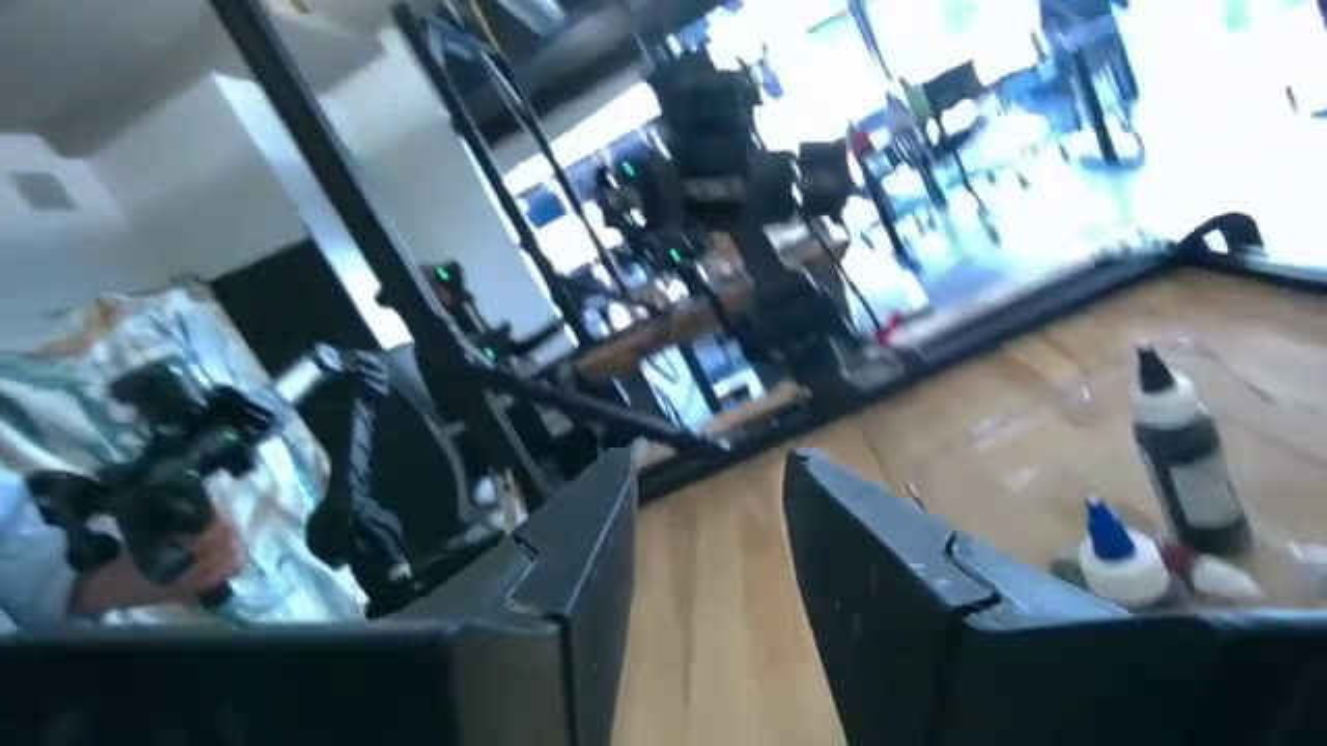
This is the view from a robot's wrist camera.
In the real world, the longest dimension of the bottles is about 11.8 centimeters.
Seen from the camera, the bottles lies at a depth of 34.6 centimeters.
